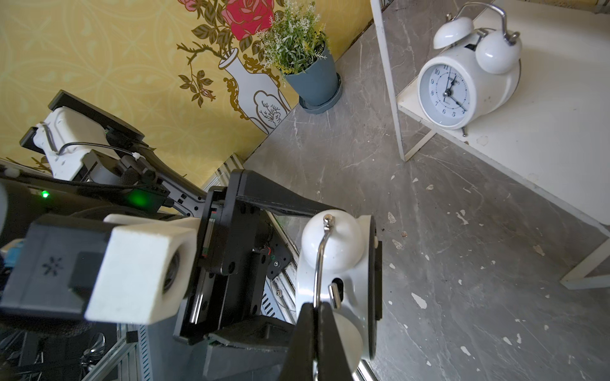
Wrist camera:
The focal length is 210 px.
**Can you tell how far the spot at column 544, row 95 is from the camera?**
236 millimetres.

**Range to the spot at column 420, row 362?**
320 millimetres.

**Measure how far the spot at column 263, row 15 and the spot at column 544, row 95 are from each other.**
598 millimetres.

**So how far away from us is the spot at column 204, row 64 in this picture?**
544 millimetres.

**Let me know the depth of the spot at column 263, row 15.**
557 millimetres.

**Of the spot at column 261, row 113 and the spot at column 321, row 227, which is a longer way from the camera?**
The spot at column 261, row 113.

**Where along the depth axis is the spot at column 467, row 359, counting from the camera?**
300 millimetres.

